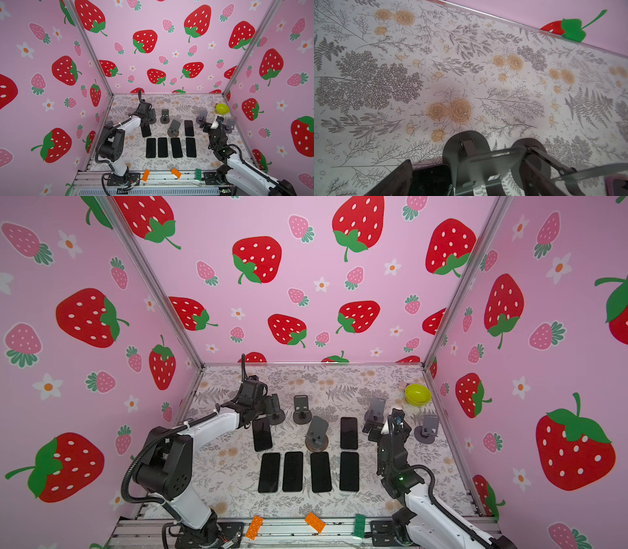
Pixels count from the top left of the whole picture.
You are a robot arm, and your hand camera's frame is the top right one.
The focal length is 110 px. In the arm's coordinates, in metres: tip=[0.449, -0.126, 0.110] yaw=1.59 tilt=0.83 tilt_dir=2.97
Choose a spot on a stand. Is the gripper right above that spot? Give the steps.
Stand: pixel (451, 153)
Going straight down, the gripper lands at: (454, 156)
Error right in the picture ~ -0.005 m
Error up in the picture ~ 0.005 m
Picture right, in the arm's axes = (cos(yaw), sin(yaw)) = (cos(1.59), sin(1.59)) = (-0.019, 1.000)
Picture up, in the arm's axes = (-sin(yaw), cos(yaw)) = (-1.000, -0.019)
Move = error right * picture right + error up * picture up = -0.005 * (-0.019, 1.000) + 0.005 * (-1.000, -0.019) = (-0.005, -0.005) m
Target = tip + move = (0.449, -0.126) + (-0.005, -0.005) = (0.444, -0.131) m
Length of the move = sqrt((-0.005)**2 + (-0.005)**2) = 0.007 m
Lined up (within 0.02 m)? 0.007 < 0.02, so yes
